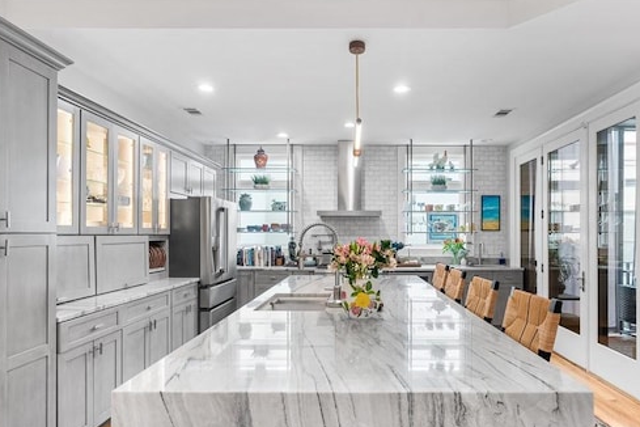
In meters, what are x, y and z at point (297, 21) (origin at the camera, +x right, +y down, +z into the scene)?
(-0.13, -1.20, 2.81)

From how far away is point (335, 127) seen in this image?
17.9 feet

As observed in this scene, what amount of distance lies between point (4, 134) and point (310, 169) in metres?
4.49

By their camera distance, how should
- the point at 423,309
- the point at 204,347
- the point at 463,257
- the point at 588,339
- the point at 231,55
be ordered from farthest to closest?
the point at 463,257 > the point at 588,339 > the point at 231,55 > the point at 423,309 > the point at 204,347

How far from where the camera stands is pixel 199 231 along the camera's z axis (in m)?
4.69

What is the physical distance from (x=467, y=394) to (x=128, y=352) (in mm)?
2900

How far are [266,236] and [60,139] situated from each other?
148 inches

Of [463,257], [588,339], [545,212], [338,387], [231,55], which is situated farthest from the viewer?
[463,257]

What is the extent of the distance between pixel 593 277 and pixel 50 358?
425 centimetres

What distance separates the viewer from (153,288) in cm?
386

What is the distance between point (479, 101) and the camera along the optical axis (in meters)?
4.23

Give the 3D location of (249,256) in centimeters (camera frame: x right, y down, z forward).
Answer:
(-96, 59, 611)

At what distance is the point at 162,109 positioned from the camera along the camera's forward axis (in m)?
4.82

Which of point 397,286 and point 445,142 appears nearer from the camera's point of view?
point 397,286

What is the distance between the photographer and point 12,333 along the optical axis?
7.37 feet

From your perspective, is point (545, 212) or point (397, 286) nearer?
point (397, 286)

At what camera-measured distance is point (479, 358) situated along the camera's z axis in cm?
140

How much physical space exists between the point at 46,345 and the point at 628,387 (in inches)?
161

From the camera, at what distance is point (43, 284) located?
248 cm

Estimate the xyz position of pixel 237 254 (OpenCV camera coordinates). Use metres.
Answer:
(-1.11, 0.57, 6.10)

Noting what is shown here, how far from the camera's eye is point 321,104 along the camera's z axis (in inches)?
175

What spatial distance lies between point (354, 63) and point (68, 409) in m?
2.94

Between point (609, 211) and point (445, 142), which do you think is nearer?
point (609, 211)
